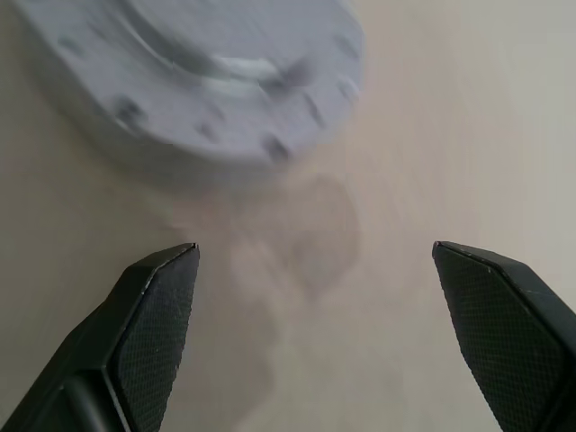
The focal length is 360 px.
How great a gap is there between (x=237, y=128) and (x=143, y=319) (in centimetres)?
6.2

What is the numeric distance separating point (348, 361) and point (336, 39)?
118 millimetres

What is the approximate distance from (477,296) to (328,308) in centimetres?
5.5

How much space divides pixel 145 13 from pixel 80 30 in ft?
0.055

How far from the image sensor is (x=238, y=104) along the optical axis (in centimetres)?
10.5

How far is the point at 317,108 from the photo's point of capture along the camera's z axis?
123 millimetres

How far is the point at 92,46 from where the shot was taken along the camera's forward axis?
3.34 inches

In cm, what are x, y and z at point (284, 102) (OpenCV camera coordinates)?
(-0.1, -3.8, 11.6)

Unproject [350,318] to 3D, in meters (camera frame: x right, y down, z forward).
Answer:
(0.022, 0.036, 0.124)

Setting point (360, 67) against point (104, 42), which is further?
point (360, 67)

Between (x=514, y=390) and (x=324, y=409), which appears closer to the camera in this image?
(x=514, y=390)

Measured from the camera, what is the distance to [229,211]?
0.375 ft

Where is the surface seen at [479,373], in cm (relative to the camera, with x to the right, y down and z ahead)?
(4.4, 3.6, 8.0)

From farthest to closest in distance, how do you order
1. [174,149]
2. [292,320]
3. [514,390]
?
[292,320], [174,149], [514,390]

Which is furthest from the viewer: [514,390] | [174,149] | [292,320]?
[292,320]

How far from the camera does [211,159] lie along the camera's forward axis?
10.4 centimetres

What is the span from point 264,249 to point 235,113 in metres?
0.045

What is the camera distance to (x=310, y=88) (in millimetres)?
121

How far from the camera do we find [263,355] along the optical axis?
0.362 ft

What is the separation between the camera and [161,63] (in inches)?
3.63

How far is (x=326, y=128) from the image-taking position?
0.416ft

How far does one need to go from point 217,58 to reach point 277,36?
0.027 m
